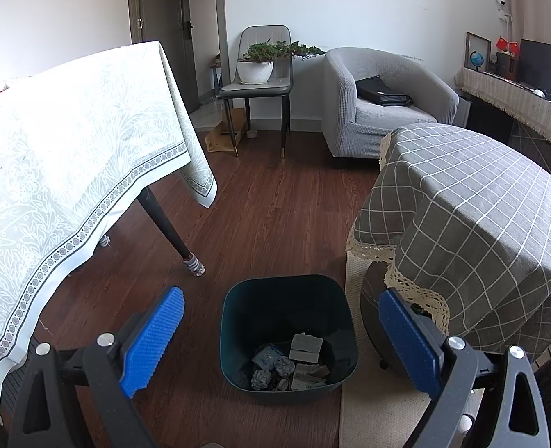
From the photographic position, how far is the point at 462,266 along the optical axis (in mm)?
247

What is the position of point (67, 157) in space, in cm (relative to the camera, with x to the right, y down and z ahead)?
(-29.7, -9.2, 25.9)

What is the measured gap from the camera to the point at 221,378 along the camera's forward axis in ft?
1.889

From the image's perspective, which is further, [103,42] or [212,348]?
[103,42]

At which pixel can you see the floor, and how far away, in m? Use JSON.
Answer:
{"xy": [273, 225], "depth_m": 1.035}

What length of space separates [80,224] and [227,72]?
1.754m

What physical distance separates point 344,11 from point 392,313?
1871mm

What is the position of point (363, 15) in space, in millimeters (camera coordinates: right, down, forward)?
(588, -1396, 1184)

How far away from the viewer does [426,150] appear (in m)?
0.361

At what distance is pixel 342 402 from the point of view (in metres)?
0.501

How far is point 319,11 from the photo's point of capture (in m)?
1.225

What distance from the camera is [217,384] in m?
0.562

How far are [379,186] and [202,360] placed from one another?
0.625 metres

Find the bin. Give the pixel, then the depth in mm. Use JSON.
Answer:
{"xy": [240, 340], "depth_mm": 521}

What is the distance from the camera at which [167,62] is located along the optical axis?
0.423 metres

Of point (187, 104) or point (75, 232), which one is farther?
point (187, 104)

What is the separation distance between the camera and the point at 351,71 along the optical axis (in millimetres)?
1332

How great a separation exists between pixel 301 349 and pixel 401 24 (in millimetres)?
1951

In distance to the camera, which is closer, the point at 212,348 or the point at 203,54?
the point at 212,348
